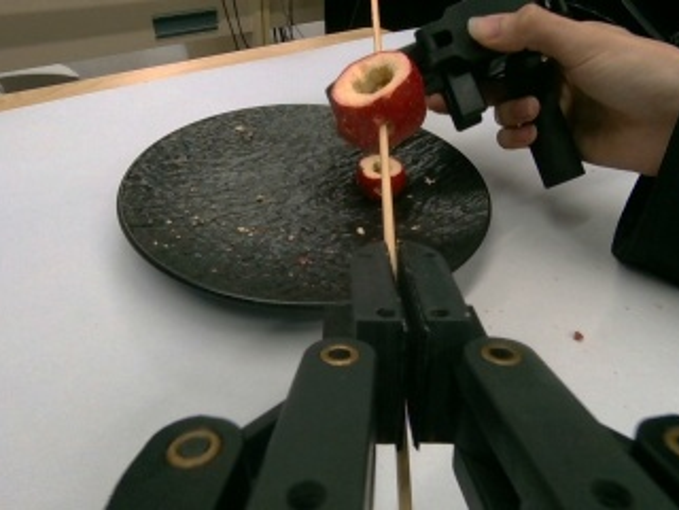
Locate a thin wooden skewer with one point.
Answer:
(387, 213)

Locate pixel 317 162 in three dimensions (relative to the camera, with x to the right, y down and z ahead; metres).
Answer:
(-0.015, -0.062, 0.308)

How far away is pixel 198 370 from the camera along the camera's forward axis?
193mm

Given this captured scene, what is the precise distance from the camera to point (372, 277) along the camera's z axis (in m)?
0.093

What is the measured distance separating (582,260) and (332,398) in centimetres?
24.5

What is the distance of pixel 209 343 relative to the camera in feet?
0.668

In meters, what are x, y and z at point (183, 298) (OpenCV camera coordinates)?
(-0.075, 0.021, 0.223)

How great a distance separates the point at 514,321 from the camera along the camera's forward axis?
224 millimetres

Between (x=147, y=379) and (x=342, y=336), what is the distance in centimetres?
13.9

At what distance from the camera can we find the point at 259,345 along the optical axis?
0.670 feet

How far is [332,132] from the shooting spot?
1.085ft

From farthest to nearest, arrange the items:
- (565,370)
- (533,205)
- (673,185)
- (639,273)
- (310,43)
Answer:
1. (310,43)
2. (533,205)
3. (639,273)
4. (673,185)
5. (565,370)

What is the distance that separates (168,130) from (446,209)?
0.224m

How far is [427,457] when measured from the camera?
17.1cm

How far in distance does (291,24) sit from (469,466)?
1.673m

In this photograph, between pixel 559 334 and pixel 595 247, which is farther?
pixel 595 247

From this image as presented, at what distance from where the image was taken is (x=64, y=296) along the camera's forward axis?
0.221 m

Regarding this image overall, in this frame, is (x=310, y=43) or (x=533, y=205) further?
(x=310, y=43)
